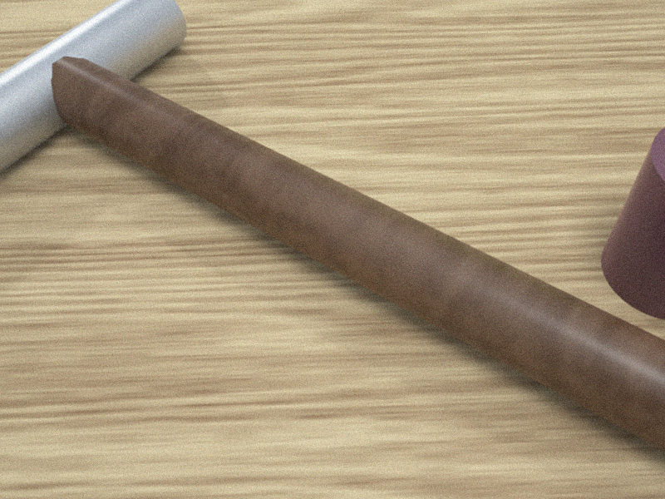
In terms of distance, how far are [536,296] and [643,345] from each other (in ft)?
0.090

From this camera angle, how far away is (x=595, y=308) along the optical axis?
6.83 inches

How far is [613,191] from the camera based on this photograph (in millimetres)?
231

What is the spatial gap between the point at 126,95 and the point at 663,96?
20.1 cm

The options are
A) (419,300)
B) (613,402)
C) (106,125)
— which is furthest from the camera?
(106,125)

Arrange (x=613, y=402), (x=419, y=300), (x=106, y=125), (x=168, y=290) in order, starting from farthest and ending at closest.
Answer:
(x=106, y=125), (x=168, y=290), (x=419, y=300), (x=613, y=402)

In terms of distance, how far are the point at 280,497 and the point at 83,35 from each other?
0.182 m

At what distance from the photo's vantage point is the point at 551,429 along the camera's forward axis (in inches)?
7.01

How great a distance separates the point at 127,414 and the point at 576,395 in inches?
4.65

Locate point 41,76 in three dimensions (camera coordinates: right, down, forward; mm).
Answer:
(-102, -61, 238)

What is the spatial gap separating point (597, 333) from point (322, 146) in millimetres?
122

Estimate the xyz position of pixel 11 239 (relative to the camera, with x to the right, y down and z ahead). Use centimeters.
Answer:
(-10.6, -0.3, 22.3)

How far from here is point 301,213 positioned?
0.649 ft

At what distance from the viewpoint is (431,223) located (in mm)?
224

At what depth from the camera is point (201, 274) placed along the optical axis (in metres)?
0.213

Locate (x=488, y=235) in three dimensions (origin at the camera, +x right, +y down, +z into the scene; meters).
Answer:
(0.051, -0.004, 0.220)

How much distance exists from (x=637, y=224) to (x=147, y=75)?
195 mm

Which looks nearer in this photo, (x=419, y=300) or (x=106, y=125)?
(x=419, y=300)

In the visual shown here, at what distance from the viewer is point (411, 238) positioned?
0.614 ft

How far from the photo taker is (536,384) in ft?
0.611

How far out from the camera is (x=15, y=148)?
0.770 feet

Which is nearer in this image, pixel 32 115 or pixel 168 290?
pixel 168 290

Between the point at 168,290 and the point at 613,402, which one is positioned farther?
the point at 168,290
